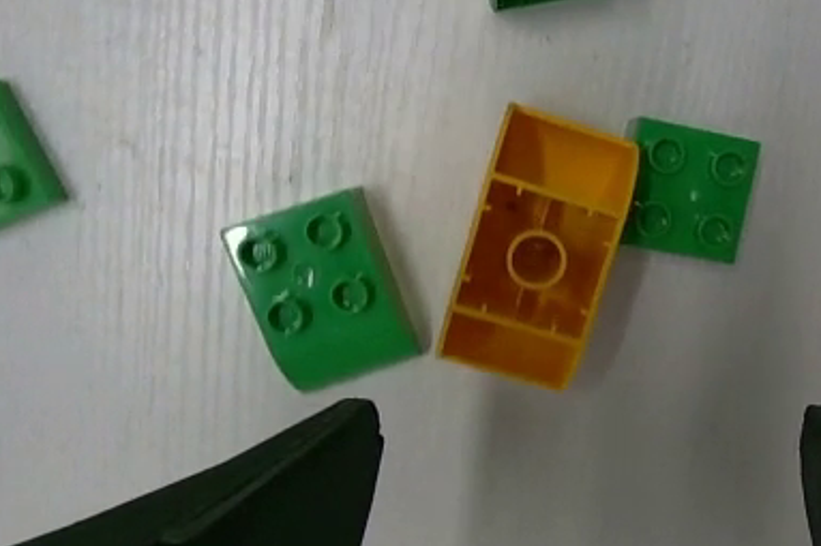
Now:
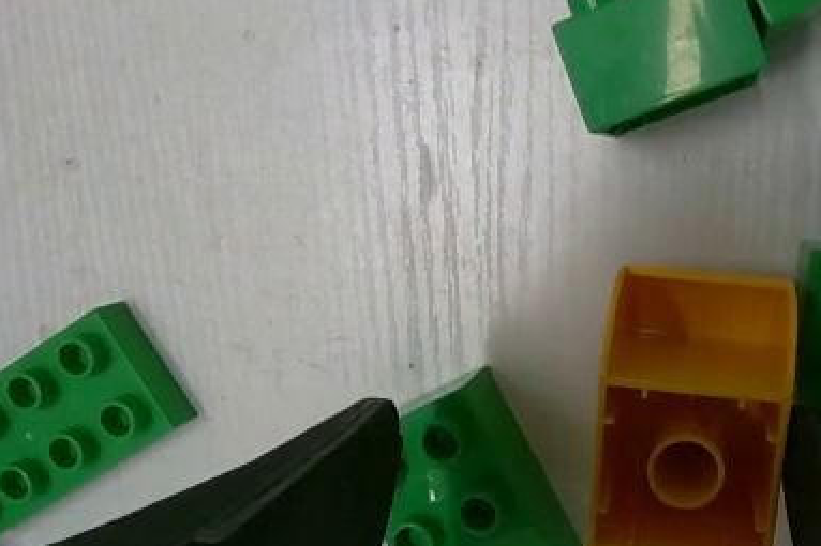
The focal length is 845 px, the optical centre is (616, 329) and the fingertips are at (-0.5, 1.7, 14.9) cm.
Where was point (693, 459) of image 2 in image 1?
[543, 251]
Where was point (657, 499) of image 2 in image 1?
[510, 278]
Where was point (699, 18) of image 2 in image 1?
out of view
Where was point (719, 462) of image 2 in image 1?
[563, 256]
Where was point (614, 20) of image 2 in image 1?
out of view
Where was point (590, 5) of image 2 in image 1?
out of view
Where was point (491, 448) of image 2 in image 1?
[361, 252]
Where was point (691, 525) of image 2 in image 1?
[532, 302]
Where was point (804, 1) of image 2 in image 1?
out of view
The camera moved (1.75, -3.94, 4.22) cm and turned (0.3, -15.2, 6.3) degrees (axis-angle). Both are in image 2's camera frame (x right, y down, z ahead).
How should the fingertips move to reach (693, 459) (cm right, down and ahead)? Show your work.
In image 1: (543, 251)
Lens distortion: small
With the camera's turn undone = (543, 251) rotated by (-0.3, 15.2, -6.3) degrees = (760, 251)
Shift in y = 251 - 459 = -208 px
Pixels from centre = 251 - 329 = -78 px
Depth = (focal length * move down - pixels from centre * move ahead) / shift = (845 * (-3.94) - (-78) * 4.22) / (-208) = (-3329.3 - (-329.16)) / (-208) = -3000.14 / (-208) = 14.4 cm
Right of the camera = (x - centre x) * depth / focal length = (693 - 616) * 14.4 / 845 = 1.3 cm
Down from the camera = (y - centre y) * depth / focal length = (459 - 329) * 14.4 / 845 = 2.2 cm
Offset = (right, down, depth) - fingertips = (1.3, 2.2, 14.4) - (-0.5, 1.7, 14.9) = (1.8, 0.5, -0.5) cm
Between the fingers? yes
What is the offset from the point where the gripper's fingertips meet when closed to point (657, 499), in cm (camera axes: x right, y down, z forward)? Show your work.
In image 1: (510, 278)
Lens distortion: small
With the camera's turn undone = (510, 278) rotated by (-0.3, 15.2, -6.3) degrees = (730, 282)
Shift in y = 282 - 499 = -217 px
Pixels from centre = 282 - 329 = -47 px
Depth = (focal length * move down - pixels from centre * move ahead) / shift = (845 * (-3.94) - (-47) * 4.22) / (-217) = (-3329.3 - (-198.34)) / (-217) = -3130.96 / (-217) = 14.4 cm
Right of the camera = (x - centre x) * depth / focal length = (657 - 616) * 14.4 / 845 = 0.7 cm
Down from the camera = (y - centre y) * depth / focal length = (499 - 329) * 14.4 / 845 = 2.9 cm
Offset = (right, down, depth) - fingertips = (0.7, 2.9, 14.4) - (-0.5, 1.7, 14.9) = (1.2, 1.2, -0.5) cm
Between the fingers? yes
